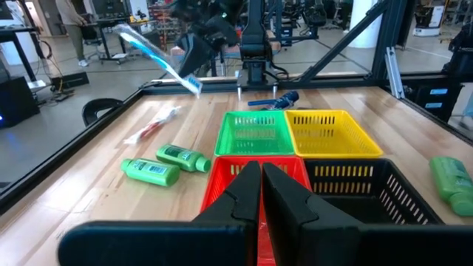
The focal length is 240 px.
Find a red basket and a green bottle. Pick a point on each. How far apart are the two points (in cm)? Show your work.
Red basket: at (229, 165), depth ≈ 32.0 cm
Green bottle: at (153, 172), depth ≈ 36.0 cm
Offset across the image ≈ 11.7 cm
Depth offset = 36.0 - 32.0 = 4.0 cm
Distance = sqrt(offset across the image^2 + depth offset^2) = sqrt(11.7^2 + 4.0^2) = 12.4 cm
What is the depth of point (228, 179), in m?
0.324
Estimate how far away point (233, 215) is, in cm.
6.1
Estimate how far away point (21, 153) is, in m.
2.253
